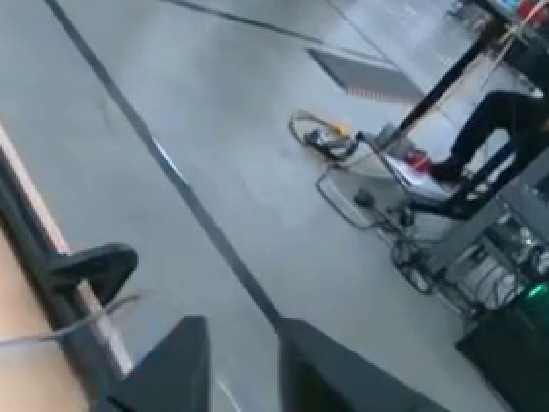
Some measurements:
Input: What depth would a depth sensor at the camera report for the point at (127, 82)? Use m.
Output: 2.83
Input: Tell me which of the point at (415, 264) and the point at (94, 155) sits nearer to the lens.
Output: point at (94, 155)
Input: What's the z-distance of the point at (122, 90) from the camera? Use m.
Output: 2.74
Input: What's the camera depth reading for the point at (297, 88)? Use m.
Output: 3.99
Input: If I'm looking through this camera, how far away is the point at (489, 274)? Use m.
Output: 3.11
